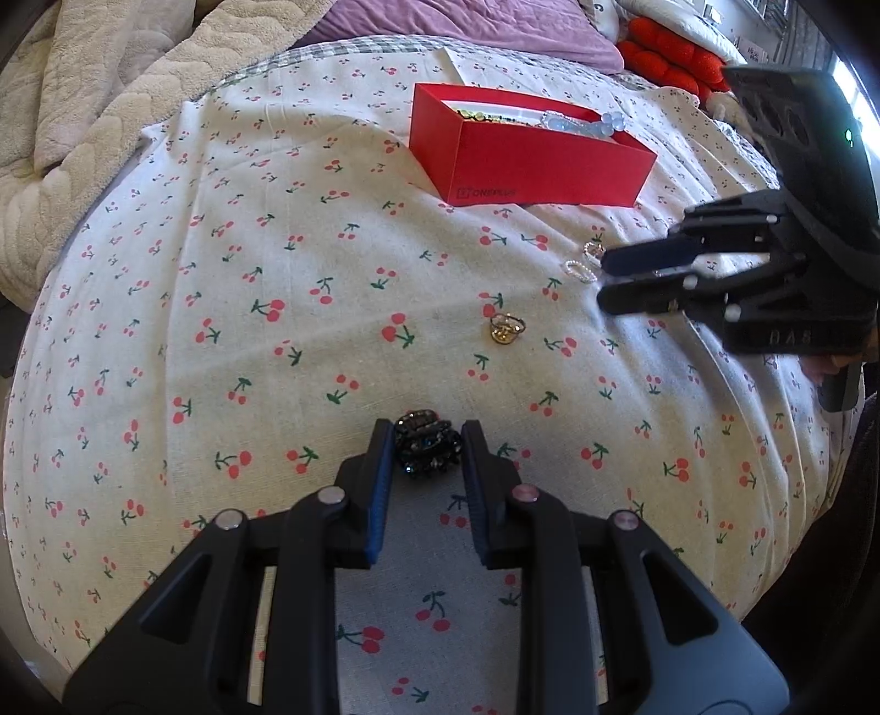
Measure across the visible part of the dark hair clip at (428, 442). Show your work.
Physical size ~ 2.5 cm
Opposite edges: (428, 409), (428, 476)
Size in pixels = 476 - 409 = 67 px
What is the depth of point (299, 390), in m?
0.134
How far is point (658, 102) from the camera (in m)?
0.410
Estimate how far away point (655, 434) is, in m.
0.131
